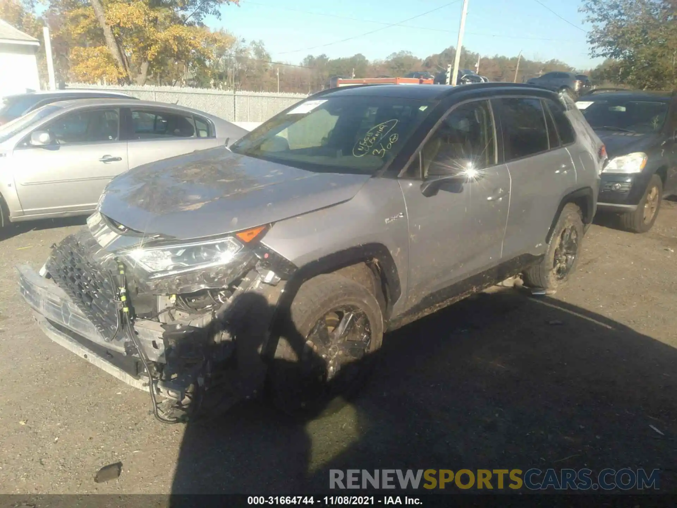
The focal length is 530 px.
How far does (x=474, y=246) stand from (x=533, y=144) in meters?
1.25

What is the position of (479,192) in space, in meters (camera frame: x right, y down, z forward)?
(1.01, -0.44, 3.78)

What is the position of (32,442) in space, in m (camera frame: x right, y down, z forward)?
(-1.66, 1.02, 2.87)

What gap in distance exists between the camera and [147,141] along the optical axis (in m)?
6.92

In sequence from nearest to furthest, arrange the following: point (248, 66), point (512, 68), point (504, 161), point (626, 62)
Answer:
point (504, 161) < point (626, 62) < point (248, 66) < point (512, 68)

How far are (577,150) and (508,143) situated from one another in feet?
3.93

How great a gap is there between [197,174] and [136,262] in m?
0.93

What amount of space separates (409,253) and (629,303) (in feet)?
9.73

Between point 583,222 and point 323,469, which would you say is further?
point 583,222

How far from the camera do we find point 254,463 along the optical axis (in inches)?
109

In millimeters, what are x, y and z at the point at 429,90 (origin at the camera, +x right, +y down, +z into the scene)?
(679, -1225, 3949)

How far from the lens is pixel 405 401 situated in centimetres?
336

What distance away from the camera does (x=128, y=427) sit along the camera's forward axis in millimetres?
3020

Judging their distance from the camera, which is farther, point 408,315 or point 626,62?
point 626,62

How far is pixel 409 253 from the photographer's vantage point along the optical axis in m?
3.33

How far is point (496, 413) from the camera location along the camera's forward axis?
328 centimetres

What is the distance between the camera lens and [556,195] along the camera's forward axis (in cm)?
460

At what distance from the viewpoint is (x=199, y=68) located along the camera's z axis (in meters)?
26.4

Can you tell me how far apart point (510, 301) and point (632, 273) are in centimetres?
185

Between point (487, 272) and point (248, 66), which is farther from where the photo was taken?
point (248, 66)

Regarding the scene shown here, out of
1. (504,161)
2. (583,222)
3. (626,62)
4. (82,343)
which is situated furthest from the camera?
(626,62)

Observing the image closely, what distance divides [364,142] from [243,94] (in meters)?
19.3

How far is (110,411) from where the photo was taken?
10.4ft
